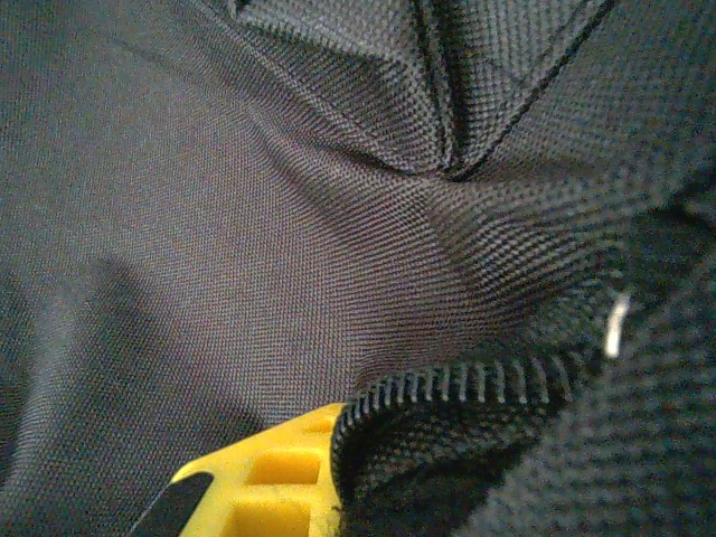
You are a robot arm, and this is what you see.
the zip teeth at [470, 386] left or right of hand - Right
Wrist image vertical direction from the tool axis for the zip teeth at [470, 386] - Up
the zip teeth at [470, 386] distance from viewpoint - 57 millimetres
